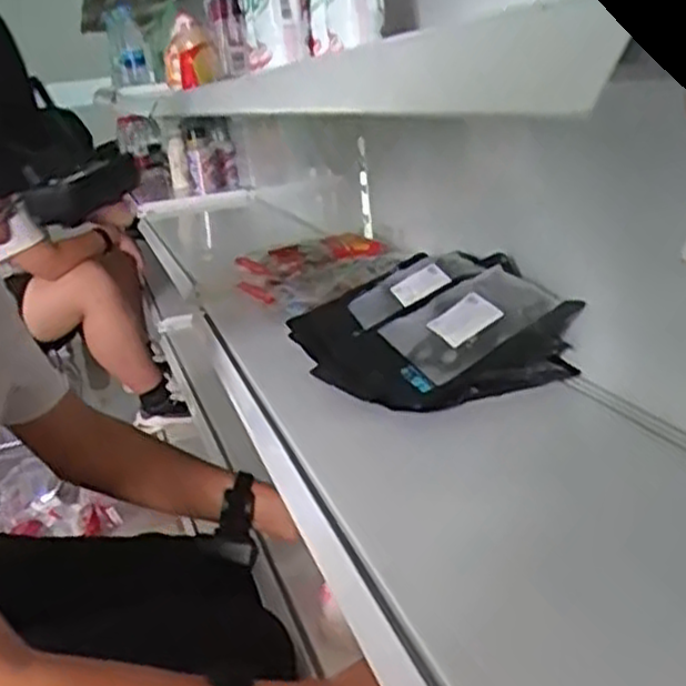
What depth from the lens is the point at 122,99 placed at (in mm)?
2051

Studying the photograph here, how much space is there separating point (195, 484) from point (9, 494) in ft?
4.05

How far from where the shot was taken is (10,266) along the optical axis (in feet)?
6.82

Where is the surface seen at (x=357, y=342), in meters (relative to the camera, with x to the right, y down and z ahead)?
(0.016, -0.001, 0.871)

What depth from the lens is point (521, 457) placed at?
65.9 centimetres

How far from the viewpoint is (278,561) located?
100.3 cm

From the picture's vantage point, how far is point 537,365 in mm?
825

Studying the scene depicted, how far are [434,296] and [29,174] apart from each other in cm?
43.3

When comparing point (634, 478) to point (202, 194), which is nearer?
point (634, 478)

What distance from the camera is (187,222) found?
2.17 meters

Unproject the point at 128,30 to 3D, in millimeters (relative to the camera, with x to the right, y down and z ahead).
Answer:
(-544, -792, 2086)

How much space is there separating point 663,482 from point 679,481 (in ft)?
0.05

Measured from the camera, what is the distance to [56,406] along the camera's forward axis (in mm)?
930

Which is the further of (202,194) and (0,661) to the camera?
(202,194)

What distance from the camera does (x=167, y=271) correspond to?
2.28m

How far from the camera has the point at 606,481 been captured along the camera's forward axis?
67.8 cm

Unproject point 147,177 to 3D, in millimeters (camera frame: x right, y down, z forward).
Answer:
(-592, -501, 2506)

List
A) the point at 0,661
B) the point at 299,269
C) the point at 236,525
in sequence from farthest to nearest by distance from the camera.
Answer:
the point at 299,269 > the point at 236,525 > the point at 0,661

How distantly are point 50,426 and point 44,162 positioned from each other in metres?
0.42

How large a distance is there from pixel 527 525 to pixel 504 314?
0.22 metres

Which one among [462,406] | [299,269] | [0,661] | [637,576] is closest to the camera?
[0,661]

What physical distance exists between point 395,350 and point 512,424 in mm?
162
